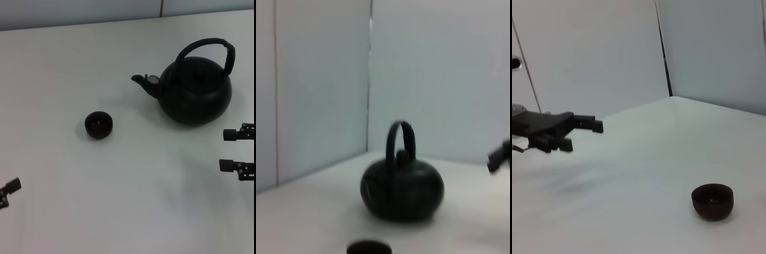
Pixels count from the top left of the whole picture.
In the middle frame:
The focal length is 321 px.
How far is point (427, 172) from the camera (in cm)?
49.3
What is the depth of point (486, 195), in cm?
62.2
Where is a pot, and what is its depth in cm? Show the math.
Pixel: (402, 189)
Endpoints: (377, 161), (442, 198)
Apparent size = sqrt((442 - 377)^2 + (198 - 161)^2) = 75 px
Real size ≈ 11.4 cm
Distance from the camera = focal length * real size / apparent size = 321 * 11.4 / 75 = 48.8 cm
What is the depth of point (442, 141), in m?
0.907
